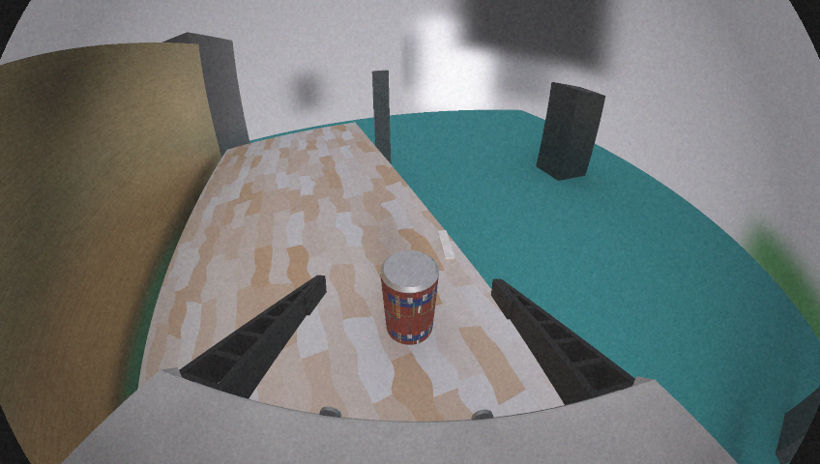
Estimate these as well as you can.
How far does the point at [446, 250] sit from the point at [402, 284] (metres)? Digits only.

0.23

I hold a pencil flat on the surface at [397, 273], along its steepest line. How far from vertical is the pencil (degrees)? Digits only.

90

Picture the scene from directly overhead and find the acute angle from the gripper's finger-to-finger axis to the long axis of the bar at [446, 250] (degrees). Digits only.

84

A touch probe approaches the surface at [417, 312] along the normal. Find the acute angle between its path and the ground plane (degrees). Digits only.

0

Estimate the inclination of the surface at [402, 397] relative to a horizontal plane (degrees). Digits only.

0

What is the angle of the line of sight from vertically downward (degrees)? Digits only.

52

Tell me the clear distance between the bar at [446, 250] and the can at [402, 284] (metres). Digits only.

0.12

